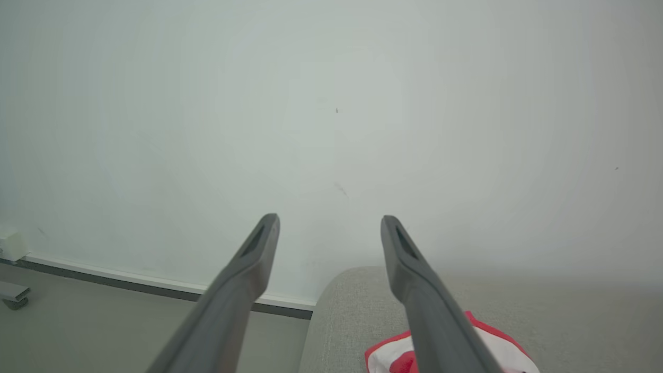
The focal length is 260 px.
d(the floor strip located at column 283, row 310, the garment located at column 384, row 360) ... 555 mm
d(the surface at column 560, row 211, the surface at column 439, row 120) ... 328 mm
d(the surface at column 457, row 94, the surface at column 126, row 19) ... 623 mm
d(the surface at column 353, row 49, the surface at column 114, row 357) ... 898 mm
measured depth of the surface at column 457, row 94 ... 462 mm
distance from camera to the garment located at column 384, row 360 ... 254 mm
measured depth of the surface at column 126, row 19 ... 484 mm
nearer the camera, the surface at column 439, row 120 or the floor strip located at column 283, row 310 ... The surface at column 439, row 120
